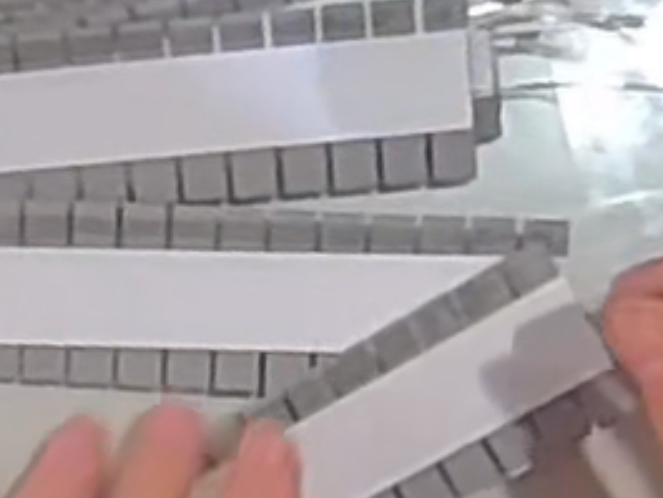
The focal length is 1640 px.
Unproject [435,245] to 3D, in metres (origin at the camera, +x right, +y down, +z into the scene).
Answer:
(0.022, -0.001, 0.348)

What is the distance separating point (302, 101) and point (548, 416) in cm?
8.3

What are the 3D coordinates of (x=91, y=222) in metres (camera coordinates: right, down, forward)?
(-0.051, -0.006, 0.347)

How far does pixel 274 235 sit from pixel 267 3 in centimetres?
4.9

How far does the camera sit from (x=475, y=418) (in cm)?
34.1

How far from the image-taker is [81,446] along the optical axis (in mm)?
324

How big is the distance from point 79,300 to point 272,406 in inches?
1.85

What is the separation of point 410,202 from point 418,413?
4.6 cm

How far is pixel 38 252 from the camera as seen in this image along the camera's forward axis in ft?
1.13

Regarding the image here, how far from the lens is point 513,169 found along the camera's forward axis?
0.36 metres

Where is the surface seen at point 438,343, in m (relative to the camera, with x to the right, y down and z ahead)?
(0.022, 0.020, 0.343)

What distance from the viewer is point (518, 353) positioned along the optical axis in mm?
340

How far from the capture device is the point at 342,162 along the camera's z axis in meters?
0.35

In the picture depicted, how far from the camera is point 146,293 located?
0.35 meters

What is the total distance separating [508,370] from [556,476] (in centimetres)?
2.9

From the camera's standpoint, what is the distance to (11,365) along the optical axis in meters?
0.35

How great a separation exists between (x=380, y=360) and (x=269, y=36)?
0.235 feet

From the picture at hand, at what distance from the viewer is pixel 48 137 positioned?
0.34 meters
